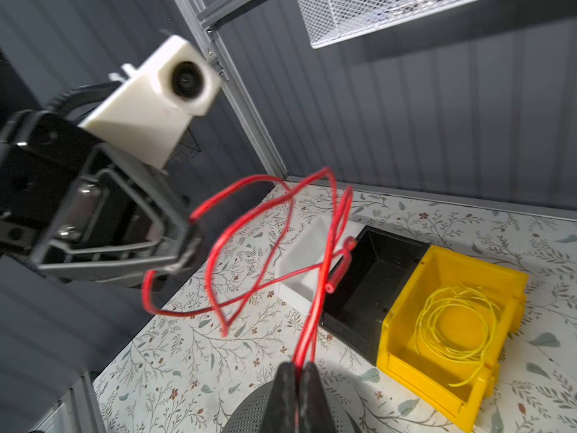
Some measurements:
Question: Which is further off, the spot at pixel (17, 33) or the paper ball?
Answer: I can't see the paper ball here.

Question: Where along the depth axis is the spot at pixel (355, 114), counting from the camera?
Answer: Approximately 62.5 cm.

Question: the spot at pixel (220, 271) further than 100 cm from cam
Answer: No.

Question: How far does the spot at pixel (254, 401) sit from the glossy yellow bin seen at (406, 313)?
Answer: Approximately 24.1 cm.

